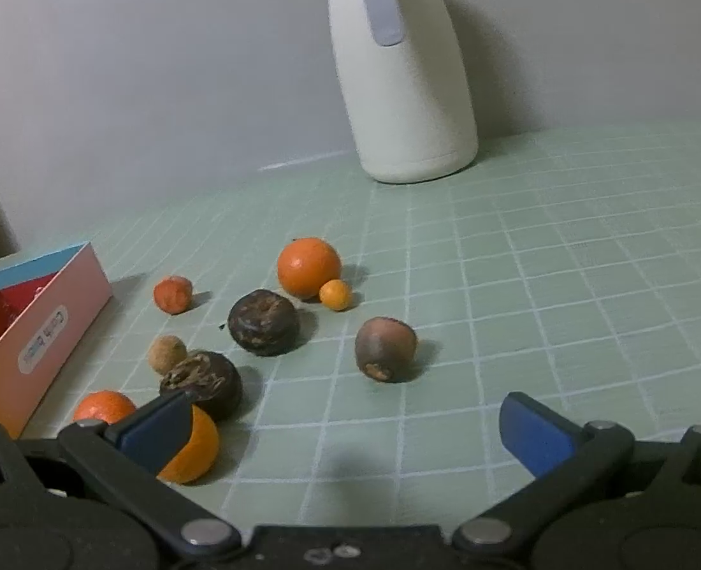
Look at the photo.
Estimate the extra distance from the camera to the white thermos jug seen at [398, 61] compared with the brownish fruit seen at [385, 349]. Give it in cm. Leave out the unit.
18
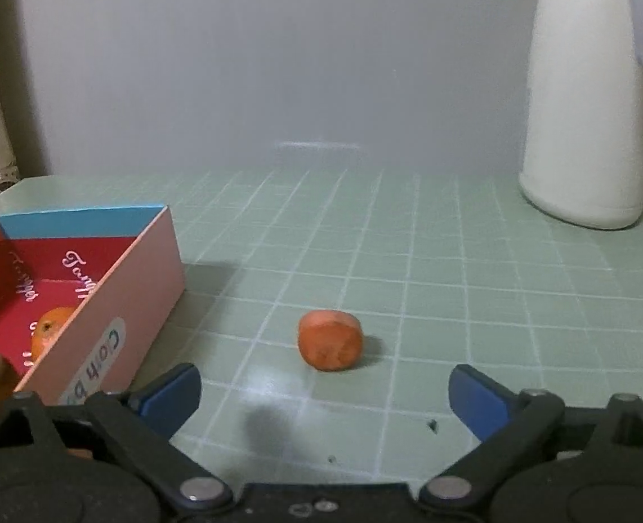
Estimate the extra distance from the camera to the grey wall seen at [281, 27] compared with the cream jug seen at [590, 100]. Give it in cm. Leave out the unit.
17
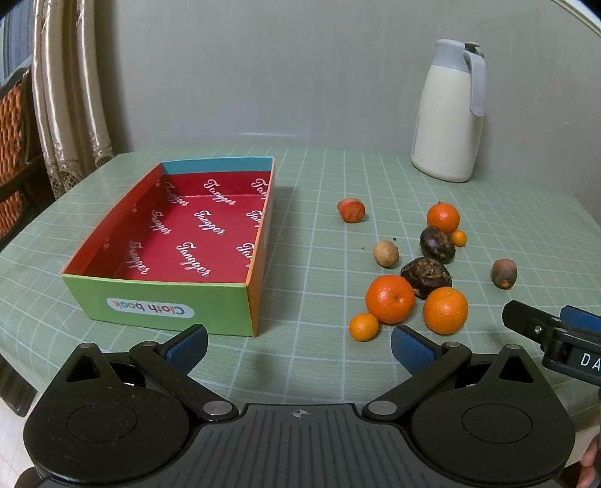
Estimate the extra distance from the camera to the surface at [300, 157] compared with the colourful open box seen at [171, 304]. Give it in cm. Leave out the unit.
33
